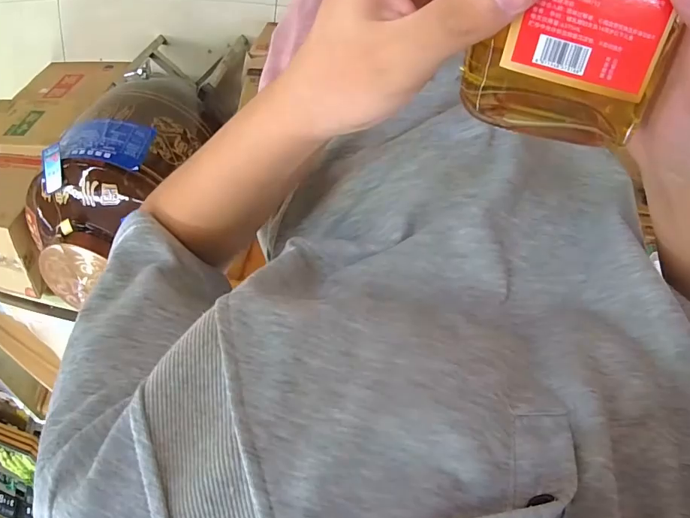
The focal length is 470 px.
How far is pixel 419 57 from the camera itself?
156mm

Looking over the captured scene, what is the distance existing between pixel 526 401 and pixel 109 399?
0.193m

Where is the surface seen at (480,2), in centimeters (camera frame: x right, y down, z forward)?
(4.2, -8.2, 12.8)

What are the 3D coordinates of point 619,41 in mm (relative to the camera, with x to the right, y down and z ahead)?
(97, -75, 130)

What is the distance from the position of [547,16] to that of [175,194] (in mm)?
246

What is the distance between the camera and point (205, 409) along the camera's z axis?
17.7 centimetres

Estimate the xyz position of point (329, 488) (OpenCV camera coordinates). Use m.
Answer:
(-0.008, 0.089, 0.164)

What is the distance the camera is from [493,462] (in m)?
0.173

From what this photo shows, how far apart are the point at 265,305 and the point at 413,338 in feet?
0.229

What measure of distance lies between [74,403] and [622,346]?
282 millimetres

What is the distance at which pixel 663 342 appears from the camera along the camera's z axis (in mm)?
207

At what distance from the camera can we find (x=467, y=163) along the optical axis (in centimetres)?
29.6

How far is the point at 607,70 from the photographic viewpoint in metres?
0.139

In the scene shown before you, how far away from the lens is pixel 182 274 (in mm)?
290

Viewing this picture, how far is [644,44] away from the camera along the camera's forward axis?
0.129m

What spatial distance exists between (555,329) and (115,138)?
825mm

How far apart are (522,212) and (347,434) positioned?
19.1cm

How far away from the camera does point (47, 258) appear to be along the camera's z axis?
780mm
